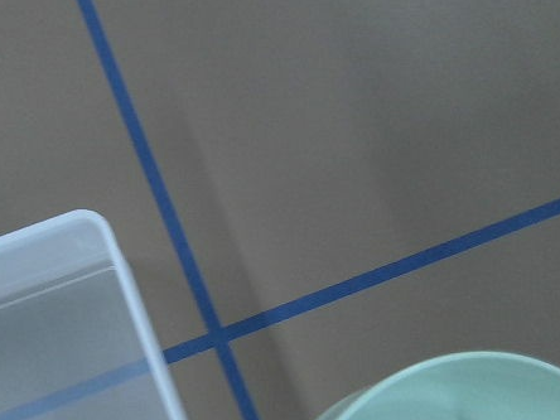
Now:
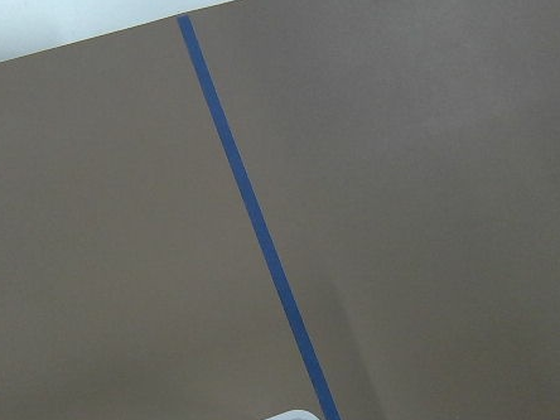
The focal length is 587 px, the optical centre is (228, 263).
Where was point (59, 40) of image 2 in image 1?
out of view
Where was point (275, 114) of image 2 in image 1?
out of view
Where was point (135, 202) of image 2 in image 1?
[26, 23]
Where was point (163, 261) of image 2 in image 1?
[59, 85]
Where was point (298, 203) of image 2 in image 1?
[203, 13]
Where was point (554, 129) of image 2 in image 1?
out of view
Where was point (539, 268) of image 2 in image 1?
[472, 67]
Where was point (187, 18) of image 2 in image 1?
out of view
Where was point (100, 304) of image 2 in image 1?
out of view
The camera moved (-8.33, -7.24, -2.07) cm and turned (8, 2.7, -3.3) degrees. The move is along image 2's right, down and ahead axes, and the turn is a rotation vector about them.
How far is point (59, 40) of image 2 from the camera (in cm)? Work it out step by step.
Match in image 1: out of view, so can't triangulate
Depth ≈ 55.5 cm
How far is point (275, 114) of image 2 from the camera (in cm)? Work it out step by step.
Match in image 1: out of view, so can't triangulate
Depth ≈ 47.2 cm
